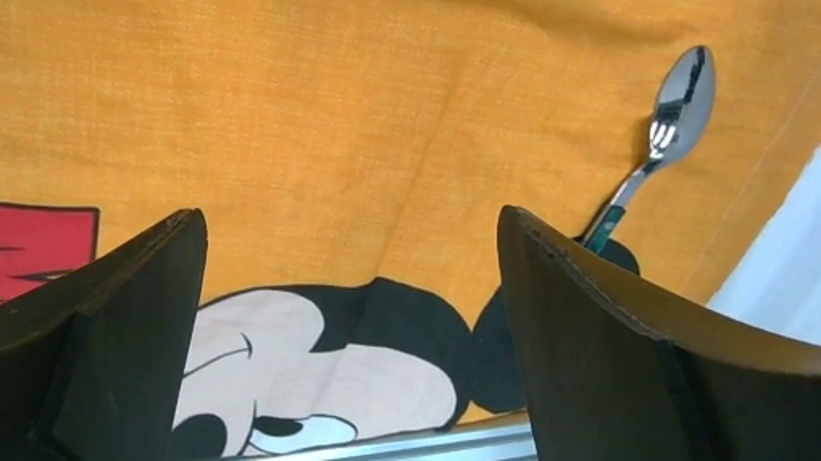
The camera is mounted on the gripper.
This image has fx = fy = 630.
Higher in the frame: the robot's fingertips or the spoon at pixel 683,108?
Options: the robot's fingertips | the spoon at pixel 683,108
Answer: the spoon at pixel 683,108
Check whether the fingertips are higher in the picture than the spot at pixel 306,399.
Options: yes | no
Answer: yes
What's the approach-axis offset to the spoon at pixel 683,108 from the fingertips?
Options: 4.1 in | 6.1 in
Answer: 6.1 in
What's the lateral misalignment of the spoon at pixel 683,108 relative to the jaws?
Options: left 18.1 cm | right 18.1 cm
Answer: right 18.1 cm
